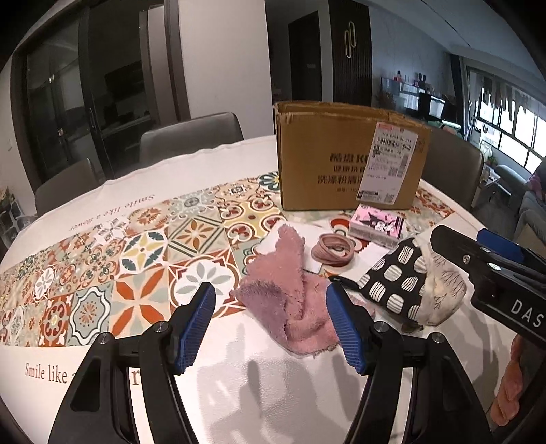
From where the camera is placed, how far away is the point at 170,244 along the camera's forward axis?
284 mm

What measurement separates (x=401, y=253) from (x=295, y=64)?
12.121 feet

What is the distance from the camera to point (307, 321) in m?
0.169

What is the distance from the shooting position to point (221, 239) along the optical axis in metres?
0.285

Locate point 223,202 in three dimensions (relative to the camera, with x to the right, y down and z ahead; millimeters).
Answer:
(-82, -53, 361)

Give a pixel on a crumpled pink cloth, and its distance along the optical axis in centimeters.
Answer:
(287,301), 17.6 centimeters

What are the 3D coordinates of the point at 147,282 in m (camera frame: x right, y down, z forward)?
(-0.157, 0.064, 0.230)

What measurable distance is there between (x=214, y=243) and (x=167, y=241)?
3.09 inches

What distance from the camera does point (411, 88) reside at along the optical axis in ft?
7.056

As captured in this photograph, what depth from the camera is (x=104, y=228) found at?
1.099 feet

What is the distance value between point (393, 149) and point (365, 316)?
256mm

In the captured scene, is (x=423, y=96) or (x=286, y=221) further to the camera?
(x=423, y=96)

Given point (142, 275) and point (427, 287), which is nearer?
point (427, 287)

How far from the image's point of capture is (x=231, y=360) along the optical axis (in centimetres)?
16.0

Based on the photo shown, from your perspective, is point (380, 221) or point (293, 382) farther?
point (380, 221)

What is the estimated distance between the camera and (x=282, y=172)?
0.913 ft

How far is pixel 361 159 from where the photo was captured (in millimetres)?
256

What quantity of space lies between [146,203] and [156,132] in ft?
1.196

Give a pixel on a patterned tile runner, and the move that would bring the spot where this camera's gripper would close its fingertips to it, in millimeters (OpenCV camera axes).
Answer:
[137, 246], offset (-212, -13, 154)
